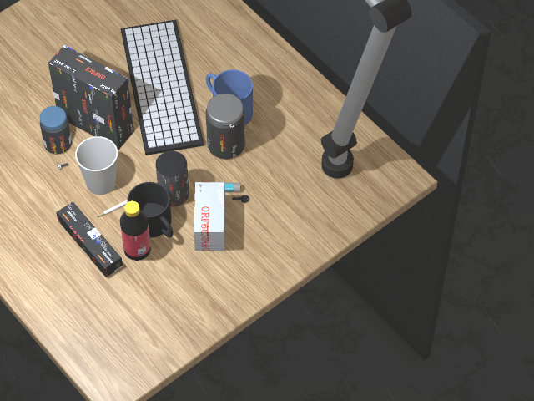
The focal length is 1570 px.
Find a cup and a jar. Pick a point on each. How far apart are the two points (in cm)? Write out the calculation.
Cup: at (98, 164), depth ≈ 340.6 cm
Jar: at (55, 129), depth ≈ 337.7 cm
Difference in the image plane ≈ 11.4 cm
Depth difference = 340.6 - 337.7 = 2.9 cm
Distance = √(difference in the image plane² + depth difference²) = √(11.4² + 2.9²) = 11.8 cm
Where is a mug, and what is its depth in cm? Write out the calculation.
Pixel: (153, 207)
Opposite edges: (147, 182), (152, 237)
Span in pixels = √((152 - 147)² + (237 - 182)²) = 55 px
Real span ≈ 11.8 cm
Depth = focal length × real span / span in pixels = 1570 × 11.8 / 55 = 336.8 cm
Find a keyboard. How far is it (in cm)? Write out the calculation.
Pixel: (161, 88)
Opposite edges: (134, 92), (189, 81)
Span in pixels = √((189 - 134)² + (92 - 81)²) = 56 px
Real span ≈ 12.8 cm
Depth = focal length × real span / span in pixels = 1570 × 12.8 / 56 = 358.9 cm
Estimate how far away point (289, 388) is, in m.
4.132
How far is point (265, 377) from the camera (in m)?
4.149
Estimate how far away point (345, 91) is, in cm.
365.9
